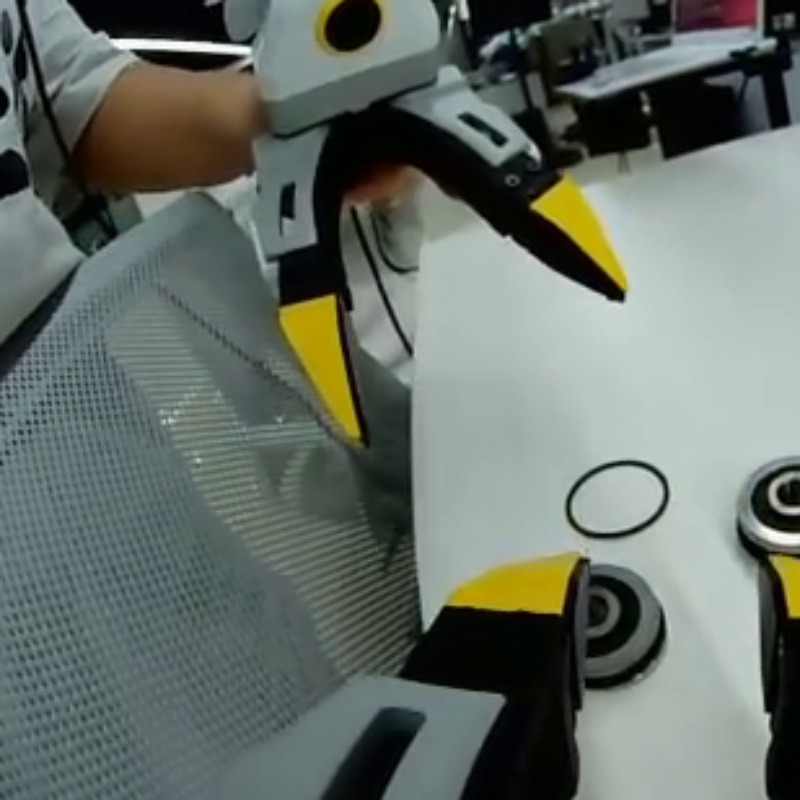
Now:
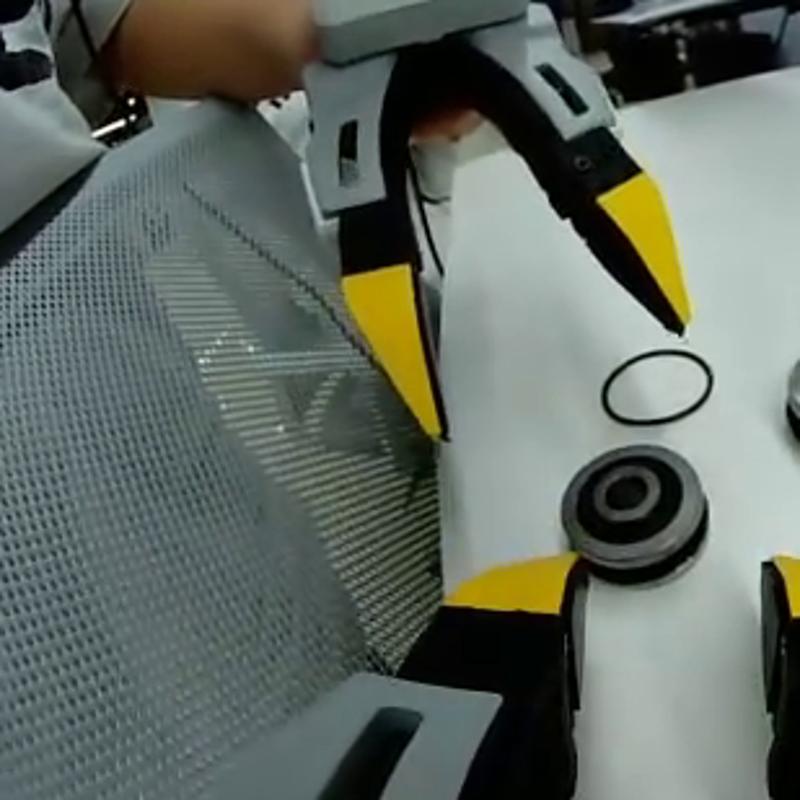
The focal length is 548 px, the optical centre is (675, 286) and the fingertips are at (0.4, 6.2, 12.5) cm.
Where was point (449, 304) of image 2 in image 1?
[422, 385]
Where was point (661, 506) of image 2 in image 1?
[622, 622]
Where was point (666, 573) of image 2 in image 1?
[631, 677]
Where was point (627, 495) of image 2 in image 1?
[595, 612]
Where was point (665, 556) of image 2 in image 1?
[628, 666]
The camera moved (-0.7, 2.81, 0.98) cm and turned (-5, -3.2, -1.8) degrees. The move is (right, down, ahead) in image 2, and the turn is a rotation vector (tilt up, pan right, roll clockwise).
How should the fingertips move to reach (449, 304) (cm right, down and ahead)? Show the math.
Match in image 1: (422, 385)
Lens distortion: too large to triangulate
Depth by eye ~ 30.0 cm
Right of the camera ~ -13.2 cm
Down from the camera ~ 1.0 cm
From the fingertips = (right, down, depth) - fingertips = (-13.2, 1.0, 30.0) - (0.4, 6.2, 12.5) = (-13.6, -5.2, 17.5) cm
Between the fingers? no
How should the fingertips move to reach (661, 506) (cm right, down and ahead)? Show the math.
Match in image 1: (622, 622)
Lens distortion: too large to triangulate
Depth by eye ~ 14.3 cm
Right of the camera ~ -0.4 cm
Down from the camera ~ 6.1 cm
From the fingertips = (right, down, depth) - fingertips = (-0.4, 6.1, 14.3) - (0.4, 6.2, 12.5) = (-0.8, -0.1, 1.8) cm
Between the fingers? no
